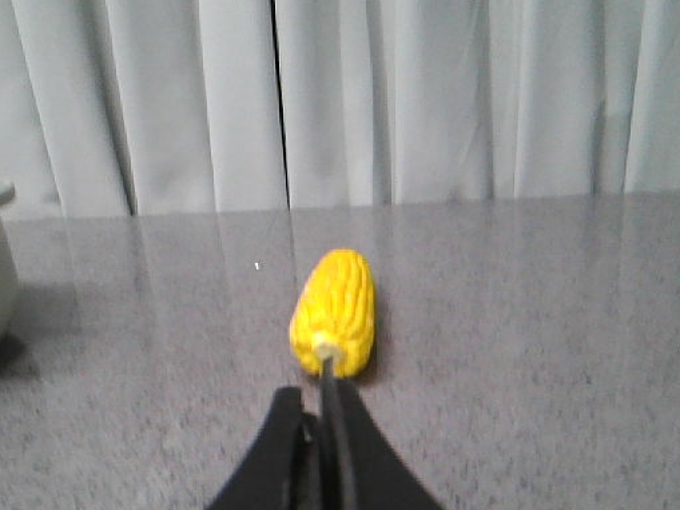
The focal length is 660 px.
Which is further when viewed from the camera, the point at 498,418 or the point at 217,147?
the point at 217,147

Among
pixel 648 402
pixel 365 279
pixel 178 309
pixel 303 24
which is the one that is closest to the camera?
pixel 648 402

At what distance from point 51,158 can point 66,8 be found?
173mm

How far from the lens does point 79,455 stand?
34.3 centimetres

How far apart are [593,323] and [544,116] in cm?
35.5

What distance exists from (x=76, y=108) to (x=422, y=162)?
0.409 metres

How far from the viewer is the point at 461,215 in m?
0.738

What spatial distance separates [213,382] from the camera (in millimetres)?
409

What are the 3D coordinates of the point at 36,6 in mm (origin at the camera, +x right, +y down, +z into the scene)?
(-335, -275, 715)

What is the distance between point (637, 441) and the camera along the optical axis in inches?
13.24

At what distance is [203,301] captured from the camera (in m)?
0.539

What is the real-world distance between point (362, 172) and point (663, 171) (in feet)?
1.110

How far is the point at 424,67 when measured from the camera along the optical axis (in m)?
0.732

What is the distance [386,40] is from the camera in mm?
730

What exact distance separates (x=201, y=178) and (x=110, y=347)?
37.5 centimetres

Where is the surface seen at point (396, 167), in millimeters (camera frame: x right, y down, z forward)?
(66, -103, 780)

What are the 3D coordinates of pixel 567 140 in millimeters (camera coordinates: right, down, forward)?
(255, -129, 761)

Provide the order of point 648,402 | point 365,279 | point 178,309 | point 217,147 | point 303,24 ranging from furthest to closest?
1. point 217,147
2. point 303,24
3. point 178,309
4. point 365,279
5. point 648,402

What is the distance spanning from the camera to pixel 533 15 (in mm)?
710

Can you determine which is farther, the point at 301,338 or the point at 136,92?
the point at 136,92

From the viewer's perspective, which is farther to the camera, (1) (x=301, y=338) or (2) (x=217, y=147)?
(2) (x=217, y=147)

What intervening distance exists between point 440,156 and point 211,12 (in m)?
0.303

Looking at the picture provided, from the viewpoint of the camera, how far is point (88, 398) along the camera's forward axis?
397 mm
